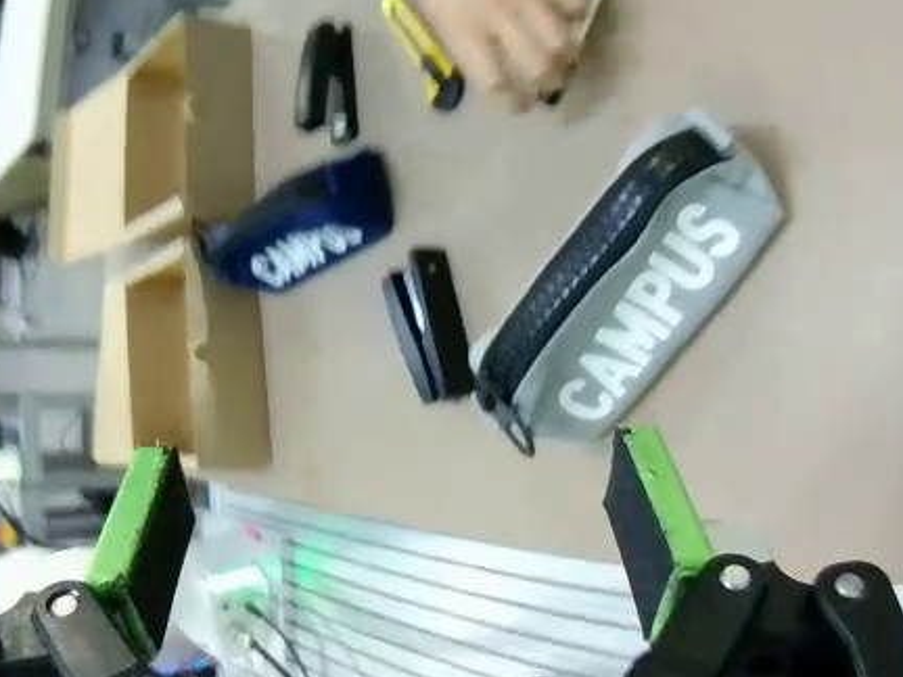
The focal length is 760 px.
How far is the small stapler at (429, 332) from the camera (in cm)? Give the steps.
Actual span ≈ 11.4 cm
Edges: (410, 252), (445, 399)
Span in pixels = √((445 − 410)² + (399 − 252)²) = 151 px
Depth = focal length × actual span / span in pixels = 760 × 11.4 / 151 = 57.4 cm
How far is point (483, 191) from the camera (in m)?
0.56
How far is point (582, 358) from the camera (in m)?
0.42
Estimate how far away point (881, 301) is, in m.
0.33
